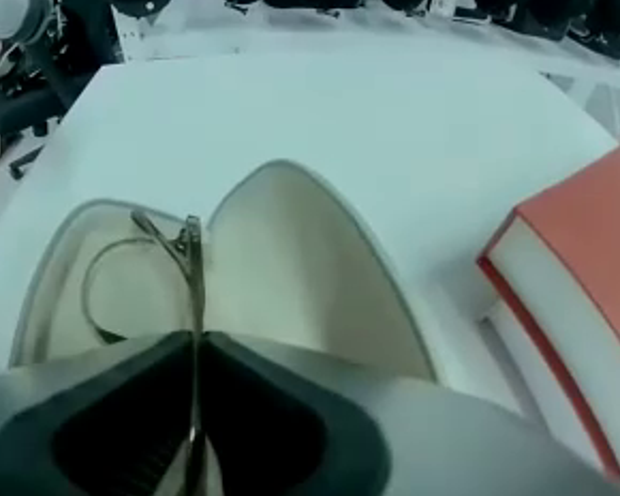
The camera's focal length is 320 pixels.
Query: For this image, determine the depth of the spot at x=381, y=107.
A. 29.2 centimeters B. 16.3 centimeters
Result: A. 29.2 centimeters
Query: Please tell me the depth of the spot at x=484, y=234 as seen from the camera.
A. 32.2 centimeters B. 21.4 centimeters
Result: B. 21.4 centimeters
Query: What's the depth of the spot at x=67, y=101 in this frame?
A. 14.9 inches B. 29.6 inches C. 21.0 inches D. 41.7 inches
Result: B. 29.6 inches
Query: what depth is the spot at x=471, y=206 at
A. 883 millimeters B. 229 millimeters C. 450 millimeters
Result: B. 229 millimeters
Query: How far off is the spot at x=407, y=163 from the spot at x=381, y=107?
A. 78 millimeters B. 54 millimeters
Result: A. 78 millimeters
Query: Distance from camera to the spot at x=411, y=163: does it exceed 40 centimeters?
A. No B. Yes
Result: A. No
